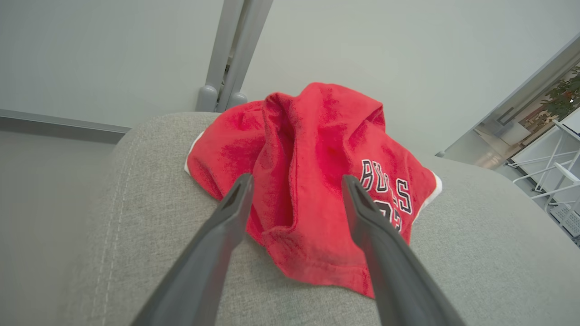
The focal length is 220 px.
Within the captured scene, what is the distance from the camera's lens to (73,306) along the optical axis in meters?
0.129

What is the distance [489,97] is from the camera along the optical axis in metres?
0.781

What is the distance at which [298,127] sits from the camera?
14.0 cm

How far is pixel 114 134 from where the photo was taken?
559mm

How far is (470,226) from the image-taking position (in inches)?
11.95

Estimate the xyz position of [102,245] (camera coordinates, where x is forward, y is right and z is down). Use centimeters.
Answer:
(14.9, -12.9, 5.7)

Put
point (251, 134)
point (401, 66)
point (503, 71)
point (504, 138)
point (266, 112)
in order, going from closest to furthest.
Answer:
point (266, 112) → point (251, 134) → point (401, 66) → point (503, 71) → point (504, 138)

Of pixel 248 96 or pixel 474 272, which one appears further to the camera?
pixel 248 96

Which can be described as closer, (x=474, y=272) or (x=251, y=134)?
(x=251, y=134)

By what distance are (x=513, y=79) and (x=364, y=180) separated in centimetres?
99.4

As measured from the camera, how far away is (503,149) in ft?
9.024

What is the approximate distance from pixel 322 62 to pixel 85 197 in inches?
23.31

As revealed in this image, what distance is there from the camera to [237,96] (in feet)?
1.723

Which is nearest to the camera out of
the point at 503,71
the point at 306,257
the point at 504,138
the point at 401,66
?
the point at 306,257

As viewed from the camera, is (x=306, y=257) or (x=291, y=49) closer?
(x=306, y=257)

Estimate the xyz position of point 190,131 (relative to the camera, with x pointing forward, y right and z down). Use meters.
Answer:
(0.231, -0.104, -0.033)

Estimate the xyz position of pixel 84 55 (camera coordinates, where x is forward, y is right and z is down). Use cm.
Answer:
(38.7, -37.6, -19.7)

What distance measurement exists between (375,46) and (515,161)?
11.027 feet

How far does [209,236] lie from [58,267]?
481 millimetres

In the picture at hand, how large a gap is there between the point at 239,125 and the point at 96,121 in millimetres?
462

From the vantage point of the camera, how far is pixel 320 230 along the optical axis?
11.9 cm

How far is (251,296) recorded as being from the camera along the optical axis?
0.454 ft

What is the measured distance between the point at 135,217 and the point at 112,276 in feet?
0.132
